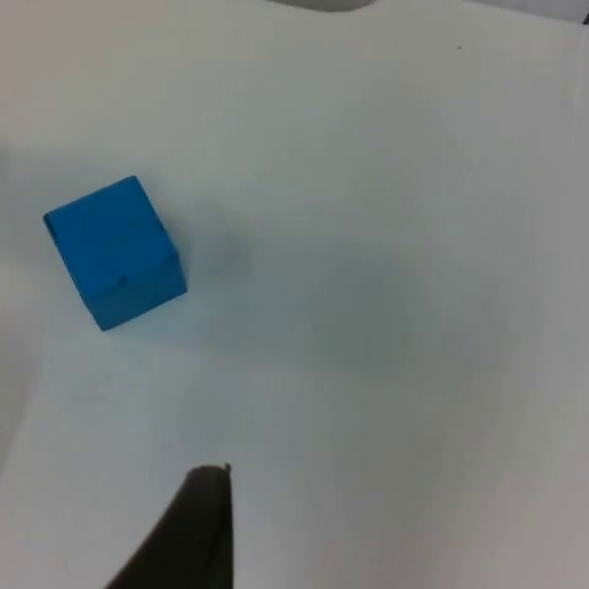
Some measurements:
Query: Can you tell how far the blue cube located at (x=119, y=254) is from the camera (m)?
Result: 0.348m
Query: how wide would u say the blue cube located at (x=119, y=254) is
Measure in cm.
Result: 4.7cm
